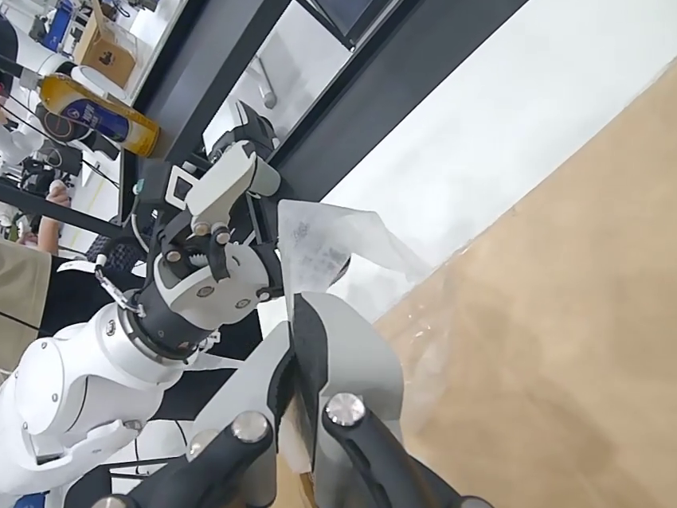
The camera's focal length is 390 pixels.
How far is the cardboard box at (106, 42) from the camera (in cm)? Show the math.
Physical span ~ 20.4 cm
Opposite edges: (84, 30), (135, 58)
Span in pixels = sqrt((135 - 84)**2 + (58 - 30)**2) = 58 px
Distance from the camera = focal length * physical span / span in pixels = 390 * 20.4 / 58 = 137.2 cm
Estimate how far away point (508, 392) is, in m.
0.150
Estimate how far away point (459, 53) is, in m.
0.649
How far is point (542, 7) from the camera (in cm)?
33.6
